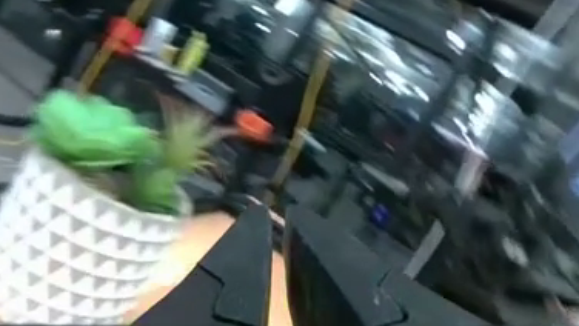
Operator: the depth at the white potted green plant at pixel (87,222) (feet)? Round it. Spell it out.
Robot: one foot
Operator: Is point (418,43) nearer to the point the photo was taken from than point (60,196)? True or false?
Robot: false
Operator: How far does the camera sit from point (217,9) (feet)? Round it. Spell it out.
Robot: nine feet
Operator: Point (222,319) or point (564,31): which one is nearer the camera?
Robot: point (222,319)
